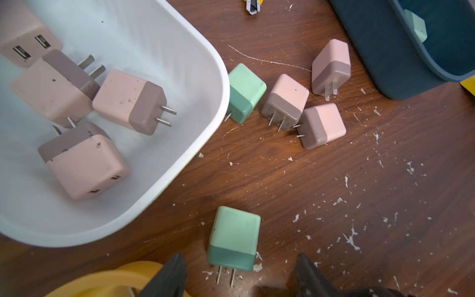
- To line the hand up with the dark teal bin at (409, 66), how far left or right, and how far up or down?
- 215 millimetres to the right / 94 millimetres up
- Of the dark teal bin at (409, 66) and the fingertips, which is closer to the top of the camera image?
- The dark teal bin at (409, 66)
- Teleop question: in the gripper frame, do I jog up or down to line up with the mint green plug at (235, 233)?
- Down
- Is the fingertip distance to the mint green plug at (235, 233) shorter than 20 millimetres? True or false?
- False
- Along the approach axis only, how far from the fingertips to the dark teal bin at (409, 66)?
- About 174 millimetres
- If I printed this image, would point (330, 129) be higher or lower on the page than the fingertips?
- Higher
